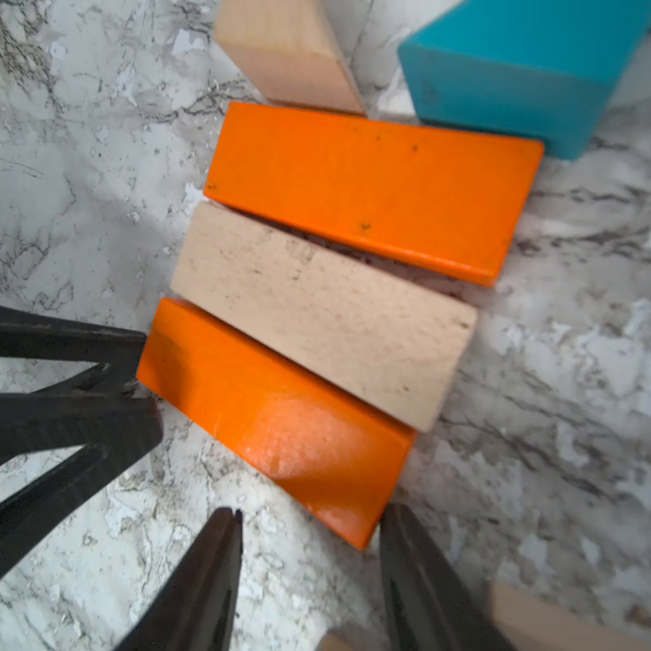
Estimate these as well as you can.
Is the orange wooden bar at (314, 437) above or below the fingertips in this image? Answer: above
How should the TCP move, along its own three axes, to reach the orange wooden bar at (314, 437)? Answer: right by 0.3cm, up by 2.4cm, forward by 0.6cm
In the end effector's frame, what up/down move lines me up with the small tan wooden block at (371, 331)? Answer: up by 4.8cm
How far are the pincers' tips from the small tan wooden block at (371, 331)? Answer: ~5.3cm
